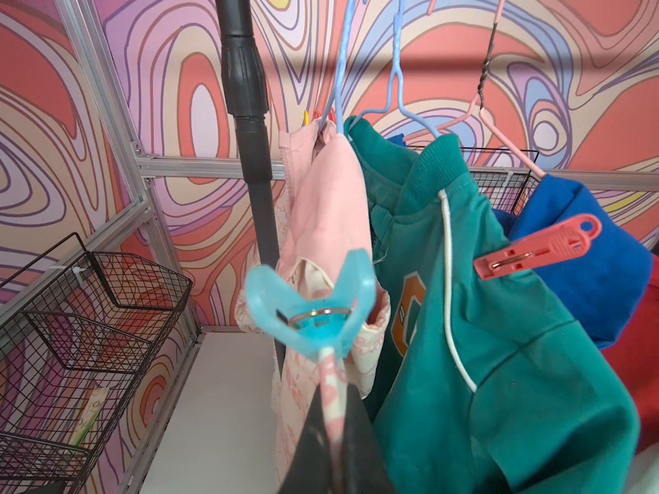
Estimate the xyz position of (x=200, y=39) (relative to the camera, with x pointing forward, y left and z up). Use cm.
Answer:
(46.7, 22.0, 33.2)

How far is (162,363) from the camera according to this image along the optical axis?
0.682m

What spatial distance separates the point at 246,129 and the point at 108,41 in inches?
17.58

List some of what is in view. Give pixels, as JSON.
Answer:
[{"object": "pale pink printed jacket", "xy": [329, 206]}]

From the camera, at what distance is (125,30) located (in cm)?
45.3

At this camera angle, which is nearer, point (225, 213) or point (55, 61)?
point (55, 61)

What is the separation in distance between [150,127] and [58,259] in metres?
0.273

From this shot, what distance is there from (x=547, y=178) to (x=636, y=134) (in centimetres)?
59.6

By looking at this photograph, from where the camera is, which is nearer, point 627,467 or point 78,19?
point 627,467

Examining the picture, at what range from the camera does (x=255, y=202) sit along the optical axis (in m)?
0.262

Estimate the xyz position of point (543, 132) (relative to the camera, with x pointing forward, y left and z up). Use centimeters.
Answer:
(55.9, -44.0, 22.0)

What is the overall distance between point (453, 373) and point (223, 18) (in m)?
0.279

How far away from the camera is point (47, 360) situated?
1.276ft

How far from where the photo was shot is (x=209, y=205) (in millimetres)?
629

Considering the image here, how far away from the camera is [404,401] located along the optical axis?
204 mm

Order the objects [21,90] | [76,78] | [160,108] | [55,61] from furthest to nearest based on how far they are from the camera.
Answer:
[160,108] > [76,78] > [55,61] > [21,90]

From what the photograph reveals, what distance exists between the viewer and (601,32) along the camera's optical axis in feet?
1.544

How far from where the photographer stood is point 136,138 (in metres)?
0.539
